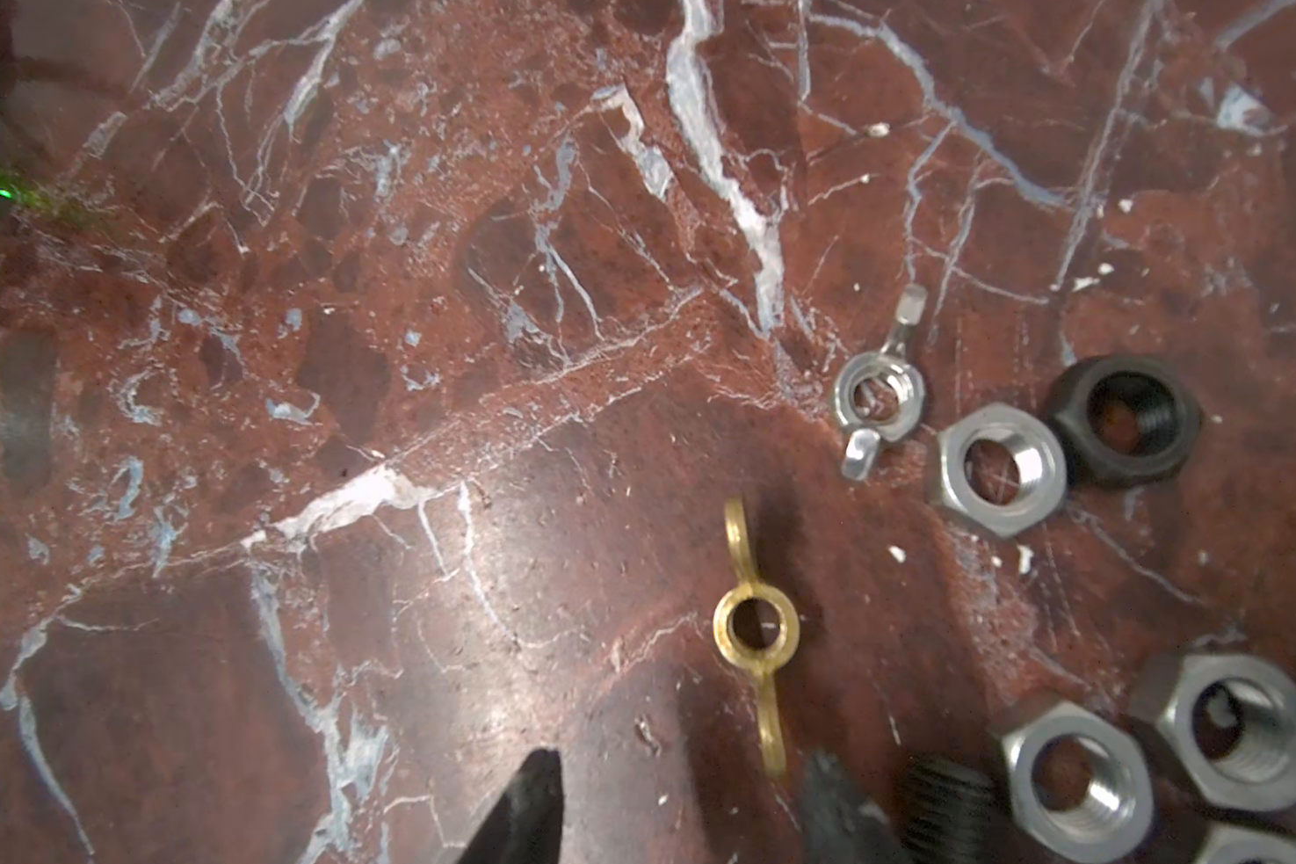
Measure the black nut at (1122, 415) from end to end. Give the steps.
Real size ≈ 2.4 cm
Opposite edges: (1111, 354), (1135, 484)
Size in pixels = √((1135 − 1111)² + (484 − 354)²) = 132 px
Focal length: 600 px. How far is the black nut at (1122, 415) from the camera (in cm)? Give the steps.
Depth = focal length × real size ÷ size in pixels = 600 × 2.4 ÷ 132 = 10.9 cm
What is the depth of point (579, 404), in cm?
14.9
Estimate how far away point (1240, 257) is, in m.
0.131
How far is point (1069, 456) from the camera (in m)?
0.120
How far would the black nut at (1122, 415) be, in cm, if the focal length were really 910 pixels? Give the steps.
Depth = focal length × real size ÷ size in pixels = 910 × 2.4 ÷ 132 = 16.5 cm
